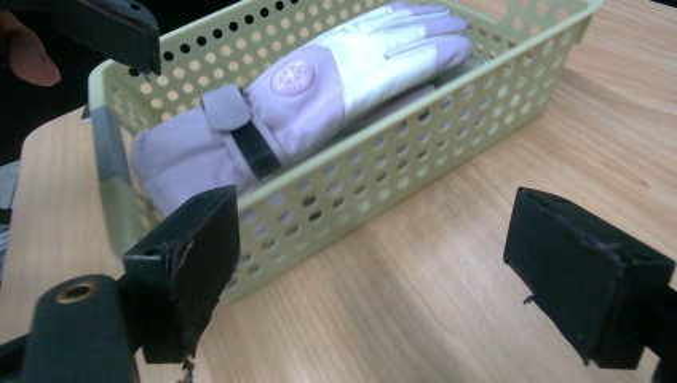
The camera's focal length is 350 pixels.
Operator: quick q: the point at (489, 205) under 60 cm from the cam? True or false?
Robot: True
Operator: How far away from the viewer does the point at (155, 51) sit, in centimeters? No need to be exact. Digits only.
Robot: 13
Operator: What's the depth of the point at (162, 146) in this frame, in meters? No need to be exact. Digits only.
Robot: 0.21
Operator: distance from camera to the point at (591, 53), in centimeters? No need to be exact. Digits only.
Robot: 29
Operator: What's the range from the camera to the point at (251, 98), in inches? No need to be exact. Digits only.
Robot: 9
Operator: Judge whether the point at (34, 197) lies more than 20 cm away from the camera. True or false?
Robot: True
